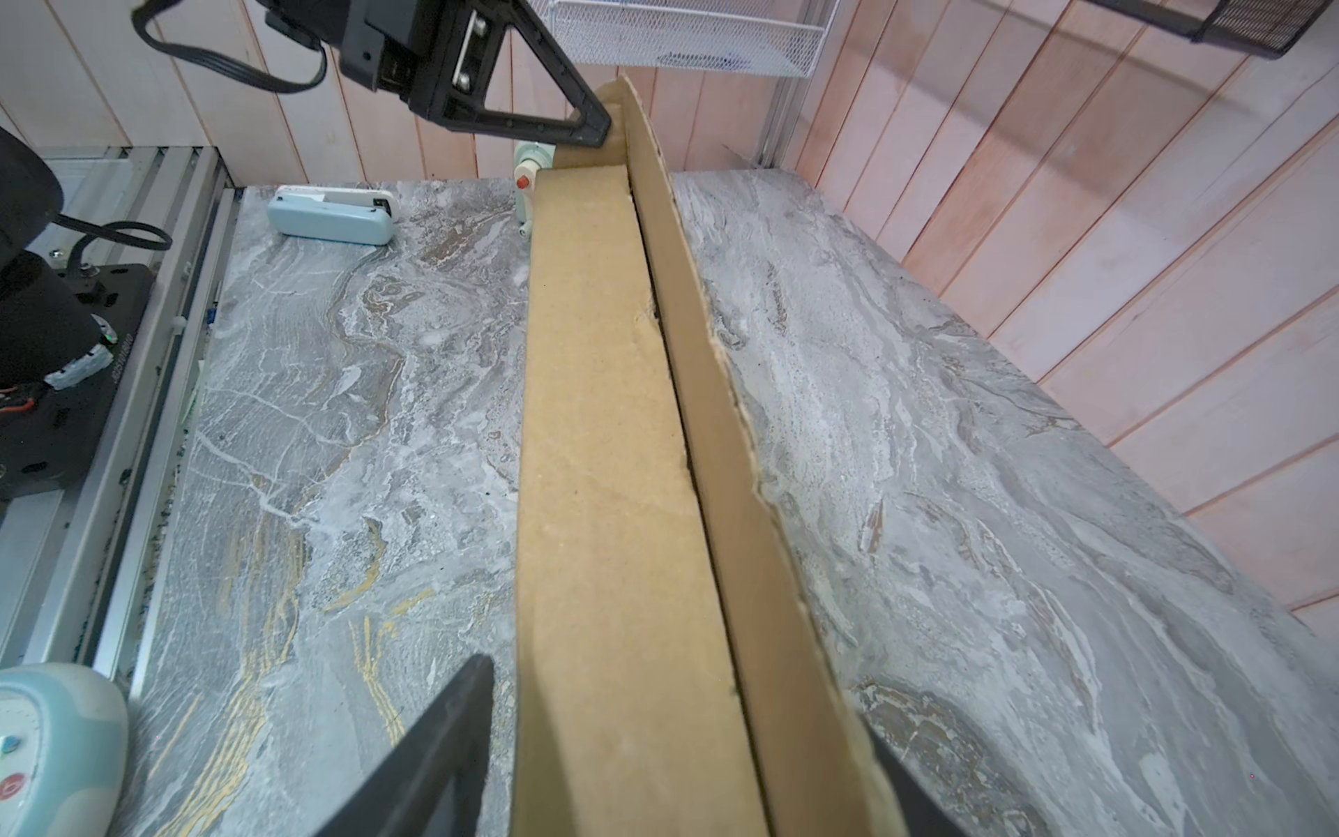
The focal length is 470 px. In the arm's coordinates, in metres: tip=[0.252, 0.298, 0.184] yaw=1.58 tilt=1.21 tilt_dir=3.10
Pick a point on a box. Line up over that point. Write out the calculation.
Box: pixel (630, 559)
Going straight down, the gripper lands at: (631, 677)
Gap right in the picture ≈ -0.001 m
Gap up in the picture ≈ 0.023 m
Picture right, in the arm's axes = (cos(yaw), sin(yaw)) = (cos(1.58), sin(1.58)) = (-0.009, 1.000)
Picture up, in the arm's axes = (-sin(yaw), cos(yaw)) = (-1.000, -0.009)
Move = gap right × picture right + gap up × picture up = -0.001 × (-0.009, 1.000) + 0.023 × (-1.000, -0.009) = (-0.023, -0.001) m
Goal = tip + move = (0.252, 0.298) + (-0.023, -0.001) = (0.229, 0.297) m
Distance to move = √((-0.023)² + (-0.001)²) = 0.023 m
Lined up before moving (within 0.02 m)? 0.023 ≥ 0.02, so no
